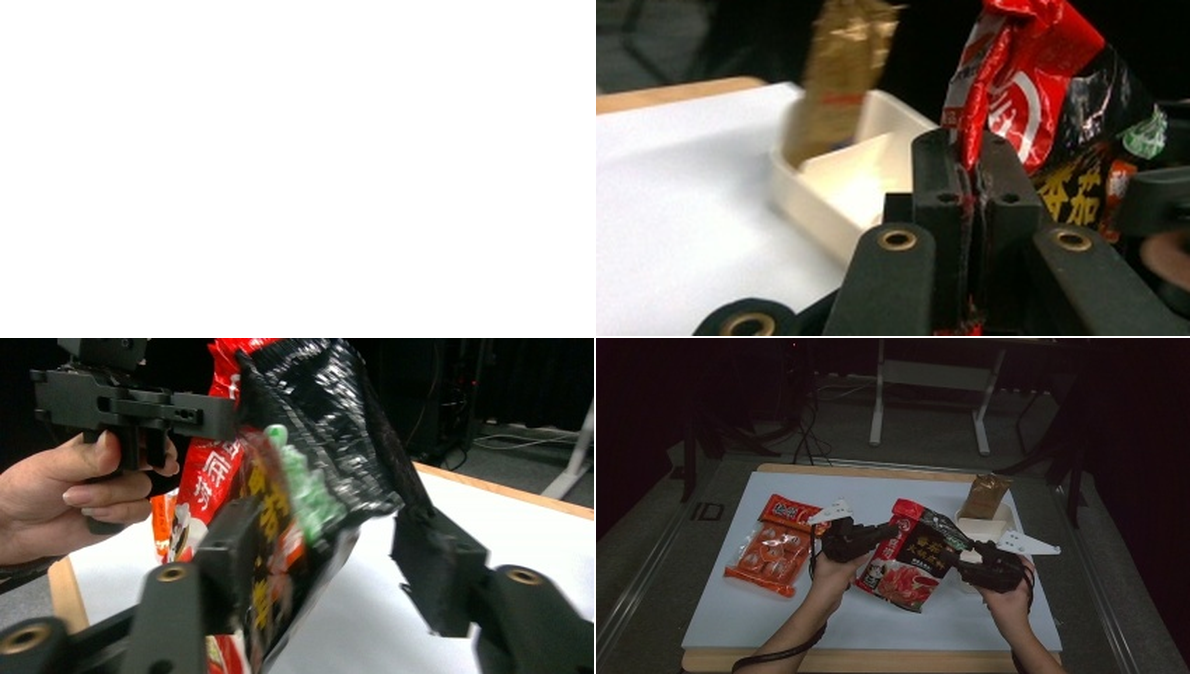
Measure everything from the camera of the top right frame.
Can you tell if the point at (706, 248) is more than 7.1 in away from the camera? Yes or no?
yes
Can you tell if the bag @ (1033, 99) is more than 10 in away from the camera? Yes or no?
no
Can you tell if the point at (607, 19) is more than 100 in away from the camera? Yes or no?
no
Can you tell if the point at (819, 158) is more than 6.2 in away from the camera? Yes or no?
yes
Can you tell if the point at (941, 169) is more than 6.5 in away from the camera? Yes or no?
no
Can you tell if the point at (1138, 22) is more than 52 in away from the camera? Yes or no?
no
